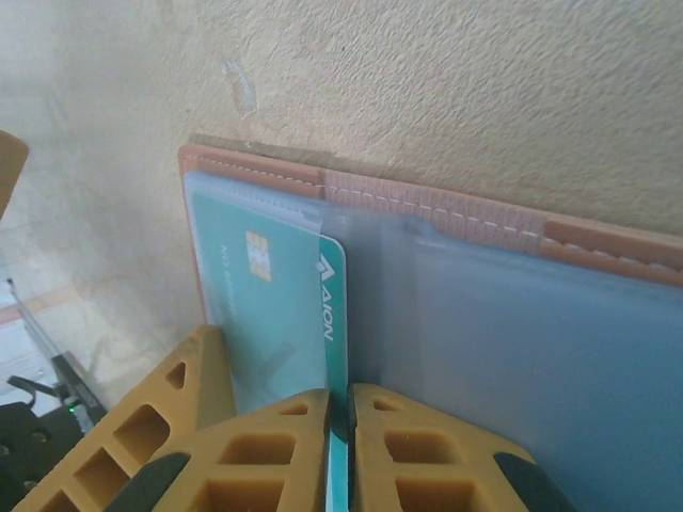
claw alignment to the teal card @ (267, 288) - 17mm left, 22mm up
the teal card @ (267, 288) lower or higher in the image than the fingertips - higher
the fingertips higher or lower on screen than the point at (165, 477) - higher
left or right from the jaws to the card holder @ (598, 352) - right
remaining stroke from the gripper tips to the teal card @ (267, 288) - 14mm
